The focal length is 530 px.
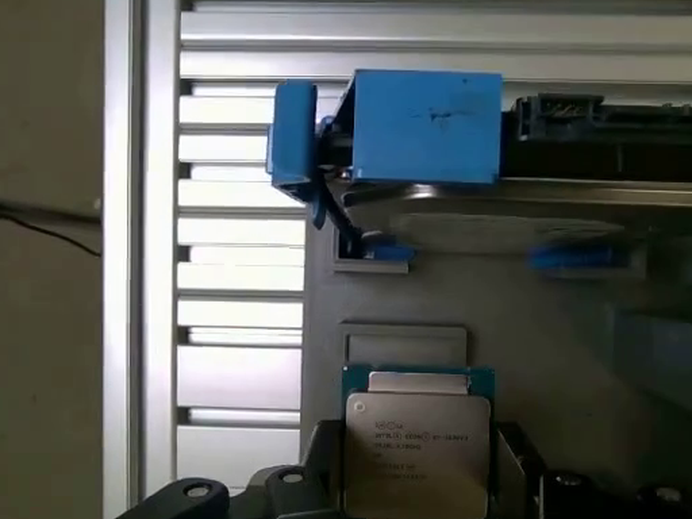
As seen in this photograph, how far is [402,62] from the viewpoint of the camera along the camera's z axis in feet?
0.838

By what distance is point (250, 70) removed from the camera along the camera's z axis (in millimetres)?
262

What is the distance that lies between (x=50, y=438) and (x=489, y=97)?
4.390ft

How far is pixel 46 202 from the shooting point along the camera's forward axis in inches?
46.96

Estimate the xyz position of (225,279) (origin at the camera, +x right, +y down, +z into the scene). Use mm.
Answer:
(-58, 10, 261)

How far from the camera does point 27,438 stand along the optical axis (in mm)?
1178

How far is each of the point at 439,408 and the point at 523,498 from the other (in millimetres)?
35

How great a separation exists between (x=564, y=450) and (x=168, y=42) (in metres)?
0.270

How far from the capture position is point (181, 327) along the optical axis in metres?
0.263

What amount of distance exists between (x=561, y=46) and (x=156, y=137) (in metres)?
0.198

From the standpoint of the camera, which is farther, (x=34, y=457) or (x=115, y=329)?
(x=34, y=457)

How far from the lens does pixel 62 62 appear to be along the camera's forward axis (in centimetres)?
119.2

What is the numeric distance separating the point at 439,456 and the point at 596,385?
0.137 meters

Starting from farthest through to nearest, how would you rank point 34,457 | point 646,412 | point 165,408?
point 34,457 > point 165,408 > point 646,412

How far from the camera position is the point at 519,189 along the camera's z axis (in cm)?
9.8

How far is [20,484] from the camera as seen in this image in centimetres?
117.8

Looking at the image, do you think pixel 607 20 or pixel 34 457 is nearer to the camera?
pixel 607 20

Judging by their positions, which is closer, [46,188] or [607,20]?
[607,20]

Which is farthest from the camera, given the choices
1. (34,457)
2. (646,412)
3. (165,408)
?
(34,457)

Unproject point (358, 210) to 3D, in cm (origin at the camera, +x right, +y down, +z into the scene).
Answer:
(0.3, -1.1, 12.2)

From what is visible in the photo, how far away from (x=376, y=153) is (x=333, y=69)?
7.08 inches

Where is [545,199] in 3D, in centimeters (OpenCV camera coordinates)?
(3.8, -1.2, 10.1)

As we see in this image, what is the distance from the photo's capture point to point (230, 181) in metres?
0.261
